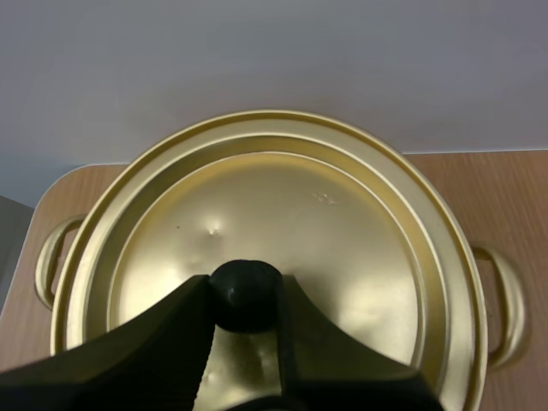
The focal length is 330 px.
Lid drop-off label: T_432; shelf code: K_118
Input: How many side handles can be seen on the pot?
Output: There are two side handles.
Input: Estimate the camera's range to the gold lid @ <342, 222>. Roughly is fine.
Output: 16 centimeters
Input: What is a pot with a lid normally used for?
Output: It is normally used for cooking food such as soup or noodles.
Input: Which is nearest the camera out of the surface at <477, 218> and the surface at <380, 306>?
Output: The surface at <380, 306>
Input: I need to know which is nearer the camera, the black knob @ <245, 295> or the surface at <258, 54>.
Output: The black knob @ <245, 295>
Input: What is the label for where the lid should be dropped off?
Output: T_432
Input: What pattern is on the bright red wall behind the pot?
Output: The wall is plain grey, not red.
